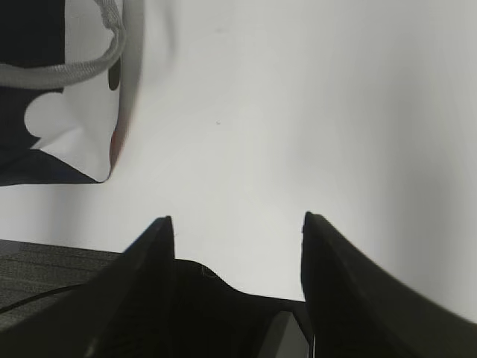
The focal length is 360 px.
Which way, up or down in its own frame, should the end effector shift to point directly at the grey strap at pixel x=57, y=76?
In gripper coordinates, pointing straight at the grey strap at pixel x=57, y=76 requires the gripper to move up.
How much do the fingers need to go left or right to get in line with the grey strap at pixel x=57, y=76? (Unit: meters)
Measured left/right from the fingertips, the grey strap at pixel x=57, y=76 sits 0.122 meters left.
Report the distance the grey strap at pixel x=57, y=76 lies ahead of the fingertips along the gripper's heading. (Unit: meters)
Moving straight along its axis, the tool tip reaches the level of the grey strap at pixel x=57, y=76 after 0.163 meters.
